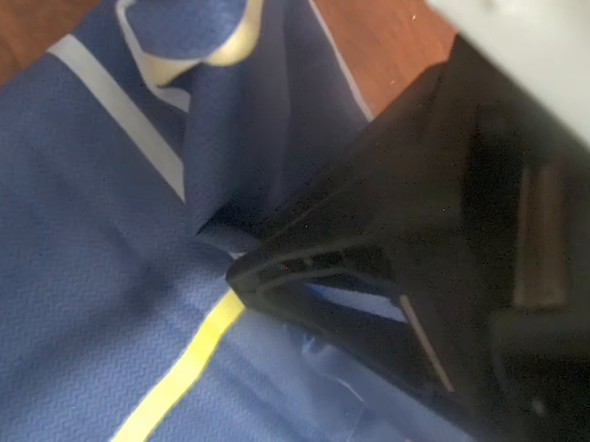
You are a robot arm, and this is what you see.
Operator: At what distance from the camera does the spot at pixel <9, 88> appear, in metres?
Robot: Somewhere near 0.136 m.
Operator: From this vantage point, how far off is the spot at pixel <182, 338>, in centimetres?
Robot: 16.3 cm or so.
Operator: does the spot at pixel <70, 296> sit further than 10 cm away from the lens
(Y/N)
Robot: Y.
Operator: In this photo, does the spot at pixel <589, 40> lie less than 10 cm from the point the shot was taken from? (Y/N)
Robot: Y.
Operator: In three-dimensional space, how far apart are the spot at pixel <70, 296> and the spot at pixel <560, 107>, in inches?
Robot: ~5.6 in
